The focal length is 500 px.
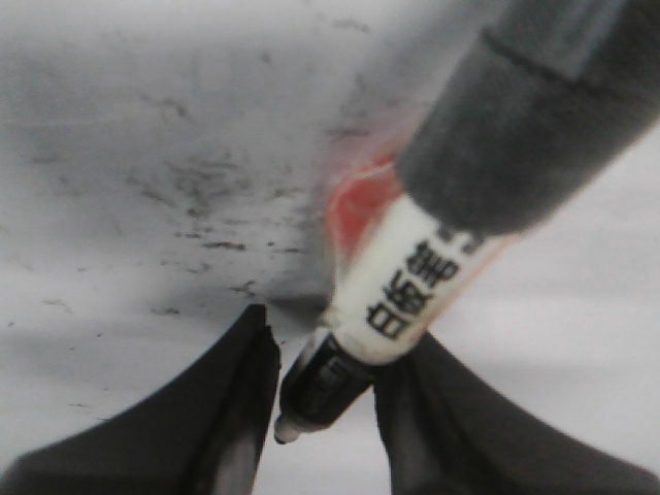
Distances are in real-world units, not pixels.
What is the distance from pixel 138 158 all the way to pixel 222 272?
3.5 cm

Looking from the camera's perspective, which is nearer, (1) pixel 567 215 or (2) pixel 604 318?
(1) pixel 567 215

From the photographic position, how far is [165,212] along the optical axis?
0.331 ft

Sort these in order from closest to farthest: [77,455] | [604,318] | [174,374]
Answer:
[77,455] < [604,318] < [174,374]

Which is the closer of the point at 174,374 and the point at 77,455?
the point at 77,455

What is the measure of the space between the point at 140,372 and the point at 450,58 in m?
0.132

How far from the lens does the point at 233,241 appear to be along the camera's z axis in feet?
0.349

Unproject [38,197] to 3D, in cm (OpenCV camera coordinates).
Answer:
(-5.7, -0.5, 10.0)

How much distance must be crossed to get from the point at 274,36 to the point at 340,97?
1.3 cm

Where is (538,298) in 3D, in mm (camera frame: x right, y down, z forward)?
(46, 17, 113)

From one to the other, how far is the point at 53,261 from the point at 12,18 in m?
0.060

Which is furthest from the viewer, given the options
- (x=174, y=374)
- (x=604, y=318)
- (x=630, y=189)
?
(x=174, y=374)

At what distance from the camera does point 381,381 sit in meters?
0.109

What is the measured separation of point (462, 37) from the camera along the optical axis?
0.070m

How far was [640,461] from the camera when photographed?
186mm

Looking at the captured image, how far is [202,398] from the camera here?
0.078 meters

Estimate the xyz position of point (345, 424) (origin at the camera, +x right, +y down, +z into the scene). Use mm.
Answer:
(5, 71, 181)

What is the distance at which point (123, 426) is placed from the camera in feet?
0.230

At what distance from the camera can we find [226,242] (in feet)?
0.350

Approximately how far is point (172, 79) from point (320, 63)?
2.3 cm

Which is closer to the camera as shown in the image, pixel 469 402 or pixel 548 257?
pixel 469 402

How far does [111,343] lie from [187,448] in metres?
0.091

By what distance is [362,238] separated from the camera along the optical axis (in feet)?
0.289
